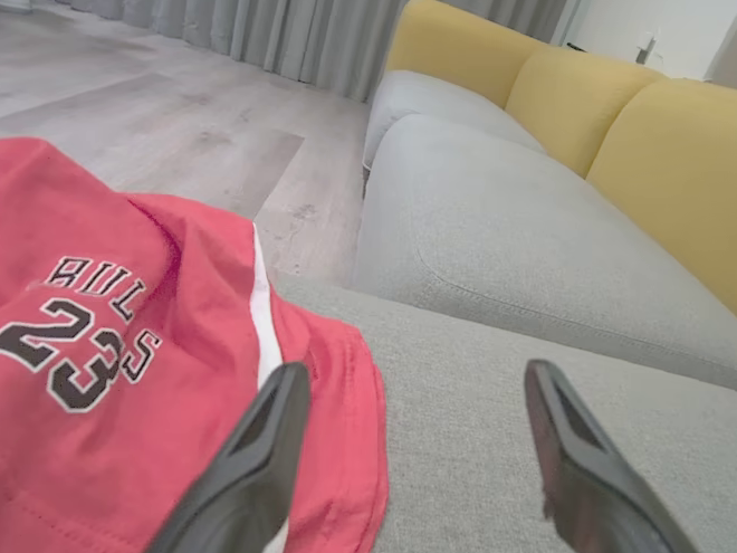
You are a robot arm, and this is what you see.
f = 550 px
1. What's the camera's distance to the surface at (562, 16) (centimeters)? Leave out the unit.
330.3
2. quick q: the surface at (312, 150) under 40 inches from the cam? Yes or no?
no
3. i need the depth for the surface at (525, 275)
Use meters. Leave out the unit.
0.642
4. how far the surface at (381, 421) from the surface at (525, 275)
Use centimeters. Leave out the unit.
41.8
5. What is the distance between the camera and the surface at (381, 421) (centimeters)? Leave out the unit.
27.2
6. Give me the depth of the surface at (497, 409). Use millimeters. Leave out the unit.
316
